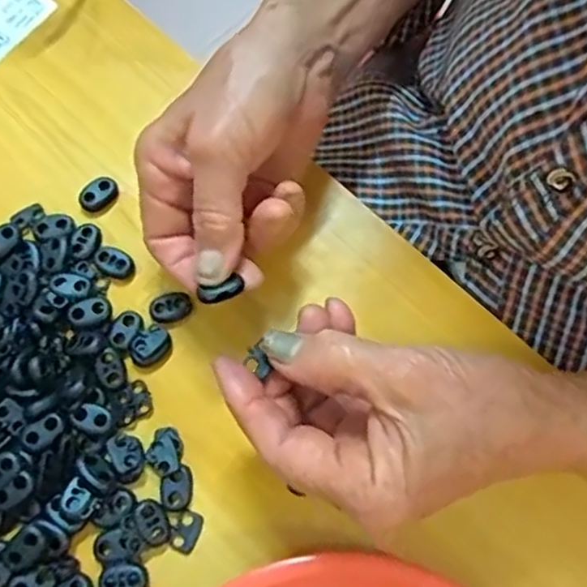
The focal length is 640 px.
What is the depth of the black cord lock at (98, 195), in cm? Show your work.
Endpoints: (83, 209), (114, 180)
Physical size ≈ 2.3 cm
Size in the image = sqrt((114 - 83)^2 + (209 - 180)^2) = 42 px
Distance = focal length * physical size / size in the image = 640 * 2.3 / 42 = 35.0 cm
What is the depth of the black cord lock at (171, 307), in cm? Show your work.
Endpoints: (148, 307), (193, 307)
Physical size ≈ 2.3 cm
Size in the image = 193 - 148 = 45 px
Distance = focal length * physical size / size in the image = 640 * 2.3 / 45 = 32.7 cm
